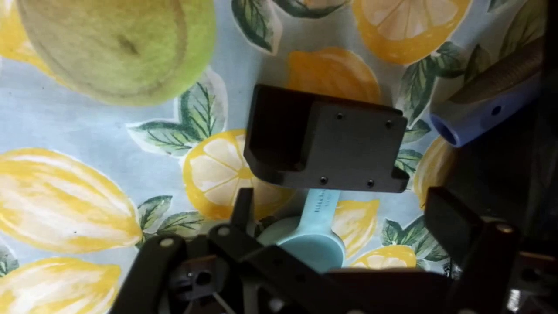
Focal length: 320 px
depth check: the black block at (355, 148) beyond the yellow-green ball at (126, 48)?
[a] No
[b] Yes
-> [b]
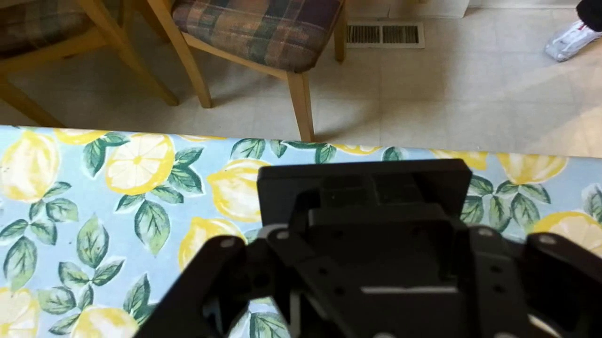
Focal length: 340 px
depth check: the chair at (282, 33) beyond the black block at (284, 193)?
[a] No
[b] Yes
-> [b]
